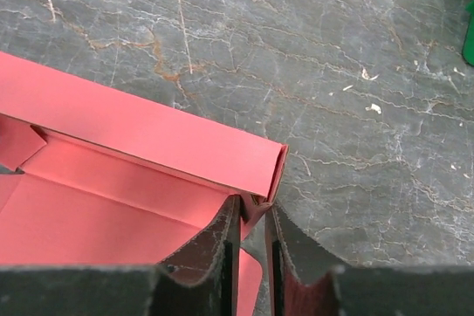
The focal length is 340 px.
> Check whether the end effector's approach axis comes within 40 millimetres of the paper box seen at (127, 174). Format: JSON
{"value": false}
